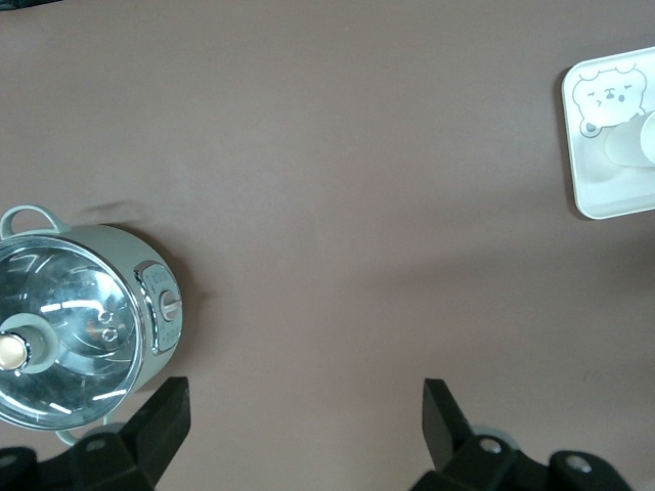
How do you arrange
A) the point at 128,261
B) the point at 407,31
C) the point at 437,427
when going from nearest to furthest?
the point at 437,427 → the point at 128,261 → the point at 407,31

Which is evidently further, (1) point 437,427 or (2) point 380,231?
(2) point 380,231

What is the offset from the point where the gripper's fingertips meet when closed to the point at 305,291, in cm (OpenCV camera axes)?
(-2.8, -0.1, 43.2)

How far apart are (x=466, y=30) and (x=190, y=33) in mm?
387

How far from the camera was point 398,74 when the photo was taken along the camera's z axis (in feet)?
1.83

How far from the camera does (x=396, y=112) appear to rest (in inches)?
22.21

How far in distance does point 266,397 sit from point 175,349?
159 millimetres

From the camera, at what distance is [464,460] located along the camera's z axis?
0.10 meters

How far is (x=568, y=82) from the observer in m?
0.55

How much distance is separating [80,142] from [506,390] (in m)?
0.74

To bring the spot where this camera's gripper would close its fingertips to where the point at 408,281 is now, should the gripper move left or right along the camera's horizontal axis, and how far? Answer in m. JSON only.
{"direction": "right", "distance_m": 0.127}

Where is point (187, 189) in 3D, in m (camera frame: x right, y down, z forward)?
(-0.210, -0.089, 0.582)

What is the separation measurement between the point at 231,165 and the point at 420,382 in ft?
1.42

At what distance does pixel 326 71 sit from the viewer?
559 mm

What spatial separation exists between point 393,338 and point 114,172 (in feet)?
1.59

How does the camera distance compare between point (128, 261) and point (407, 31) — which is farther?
point (407, 31)

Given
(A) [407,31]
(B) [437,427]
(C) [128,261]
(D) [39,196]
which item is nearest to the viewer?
(B) [437,427]

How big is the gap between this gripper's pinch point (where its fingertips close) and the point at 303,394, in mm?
481

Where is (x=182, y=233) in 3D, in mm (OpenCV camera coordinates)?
(-220, -24, 590)

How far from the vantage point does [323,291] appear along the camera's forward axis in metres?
0.60

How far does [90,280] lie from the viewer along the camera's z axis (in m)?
0.53

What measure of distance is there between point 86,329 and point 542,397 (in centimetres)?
68.1

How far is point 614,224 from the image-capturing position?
0.58m

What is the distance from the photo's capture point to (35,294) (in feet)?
1.69

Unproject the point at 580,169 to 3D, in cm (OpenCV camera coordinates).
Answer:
(35.9, -11.6, 56.5)

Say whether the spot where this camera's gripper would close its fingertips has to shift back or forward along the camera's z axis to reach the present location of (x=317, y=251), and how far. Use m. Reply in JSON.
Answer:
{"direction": "forward", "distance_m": 0.425}

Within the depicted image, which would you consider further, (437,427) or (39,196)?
(39,196)
